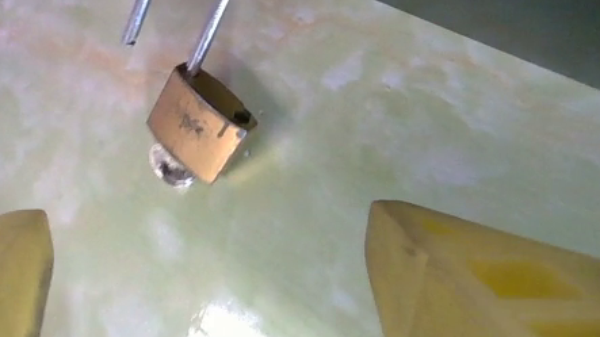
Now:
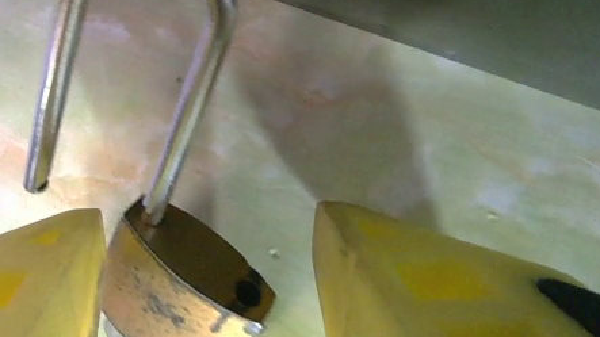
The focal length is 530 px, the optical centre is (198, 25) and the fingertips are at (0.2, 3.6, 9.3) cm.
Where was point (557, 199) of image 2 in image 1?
[423, 79]
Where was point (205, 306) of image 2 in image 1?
[216, 118]
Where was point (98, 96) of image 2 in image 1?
[160, 19]
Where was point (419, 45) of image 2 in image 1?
out of view
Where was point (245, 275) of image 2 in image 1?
[241, 110]
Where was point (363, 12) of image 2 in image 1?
out of view
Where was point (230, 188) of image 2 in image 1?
[240, 75]
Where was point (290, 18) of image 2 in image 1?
out of view
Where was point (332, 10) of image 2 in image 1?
out of view
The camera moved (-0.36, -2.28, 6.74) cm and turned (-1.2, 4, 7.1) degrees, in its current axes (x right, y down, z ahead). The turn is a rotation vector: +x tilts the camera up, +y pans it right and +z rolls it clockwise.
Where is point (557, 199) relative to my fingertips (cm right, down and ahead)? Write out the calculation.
Same point in image 1: (423, 79)
Lens distortion: small
With the camera's turn undone = (423, 79) rotated by (1.2, -4, -7.1) degrees = (384, 41)
Shift in x = 384 − 557 = -173 px
Pixels from centre = 384 − 198 = 186 px
Depth = (focal length × move right − pixels from centre × move ahead) ÷ shift = (530 × (-0.36) − 186 × 6.74) ÷ (-173) = (-190.8 − 1253.64) ÷ (-173) = -1444.44 ÷ (-173) = 8.3 cm
Right of the camera = (x − centre x) × depth ÷ focal length = (557 − 198) × 8.3 ÷ 530 = 5.6 cm
Down from the camera = (y − centre y) × depth ÷ focal length = (199 − 25) × 8.3 ÷ 530 = 2.7 cm
Offset = (right, down, depth) − fingertips = (5.6, 2.7, 8.3) − (0.2, 3.6, 9.3) = (5.4, -0.9, -1.0) cm
Between the fingers? no
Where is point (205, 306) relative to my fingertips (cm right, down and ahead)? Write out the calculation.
Same point in image 1: (216, 118)
Lens distortion: small
With the camera's turn undone = (216, 118) rotated by (1.2, -4, -7.1) degrees = (190, 106)
Shift in y = 106 − 306 = -200 px
Pixels from centre = 106 − 25 = 81 px
Depth = (focal length × move down − pixels from centre × move ahead) ÷ shift = (530 × (-2.28) − 81 × 6.74) ÷ (-200) = (-1208.4 − 545.94) ÷ (-200) = -1754.34 ÷ (-200) = 8.8 cm
Right of the camera = (x − centre x) × depth ÷ focal length = (205 − 198) × 8.8 ÷ 530 = 0.1 cm
Down from the camera = (y − centre y) × depth ÷ focal length = (306 − 25) × 8.8 ÷ 530 = 4.7 cm
Offset = (right, down, depth) − fingertips = (0.1, 4.7, 8.8) − (0.2, 3.6, 9.3) = (-0.1, 1.1, -0.5) cm
Between the fingers? yes
